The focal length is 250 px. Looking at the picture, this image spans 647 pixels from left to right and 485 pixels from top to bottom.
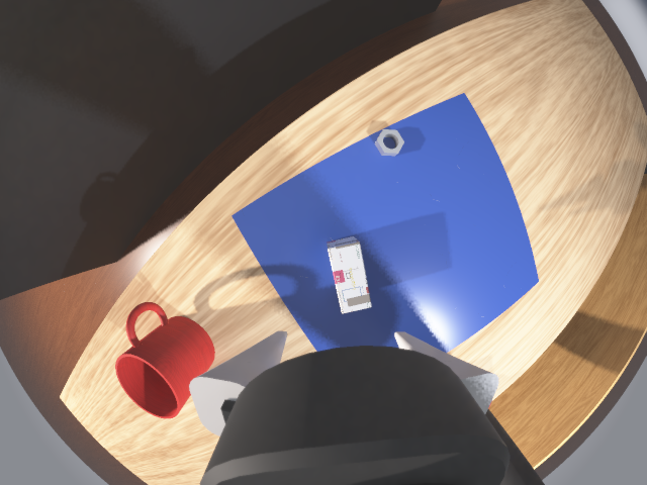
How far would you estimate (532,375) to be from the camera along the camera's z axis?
379mm

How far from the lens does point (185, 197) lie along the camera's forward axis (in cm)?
87.5

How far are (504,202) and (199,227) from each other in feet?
1.23

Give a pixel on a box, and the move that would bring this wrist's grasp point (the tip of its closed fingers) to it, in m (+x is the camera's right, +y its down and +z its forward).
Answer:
(349, 274), offset (0.012, -0.027, 0.081)

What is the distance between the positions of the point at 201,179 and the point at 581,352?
1273 mm

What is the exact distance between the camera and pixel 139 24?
22.1cm

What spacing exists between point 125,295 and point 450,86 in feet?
1.69

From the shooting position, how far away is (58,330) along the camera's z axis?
97.4 centimetres

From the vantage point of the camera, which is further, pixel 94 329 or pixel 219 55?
pixel 94 329

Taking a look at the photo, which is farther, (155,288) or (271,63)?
(271,63)

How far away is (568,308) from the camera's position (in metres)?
0.28

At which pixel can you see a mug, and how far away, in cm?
(168, 355), 20.2 cm

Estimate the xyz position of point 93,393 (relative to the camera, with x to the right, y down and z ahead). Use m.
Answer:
(-0.494, 0.325, 0.307)

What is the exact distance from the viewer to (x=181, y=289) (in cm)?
27.3

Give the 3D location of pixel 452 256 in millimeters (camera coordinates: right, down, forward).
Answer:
(151, 16, 268)

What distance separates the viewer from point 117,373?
18.0 cm

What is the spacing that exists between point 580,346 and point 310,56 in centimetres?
112.9

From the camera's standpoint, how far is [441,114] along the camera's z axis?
9.72 inches

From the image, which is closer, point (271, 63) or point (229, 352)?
point (229, 352)

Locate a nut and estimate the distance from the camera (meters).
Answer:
[393, 137], 0.246 meters
